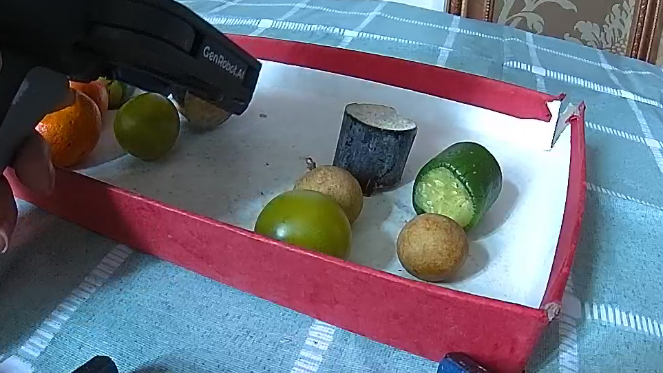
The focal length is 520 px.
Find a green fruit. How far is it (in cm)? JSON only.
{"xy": [301, 217], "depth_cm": 17.2}
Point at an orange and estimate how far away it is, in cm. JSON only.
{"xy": [71, 130], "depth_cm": 24.0}
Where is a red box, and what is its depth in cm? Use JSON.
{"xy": [385, 307], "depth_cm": 15.1}
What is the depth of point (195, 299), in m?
0.18
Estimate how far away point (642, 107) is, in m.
0.35
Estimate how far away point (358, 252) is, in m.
0.20
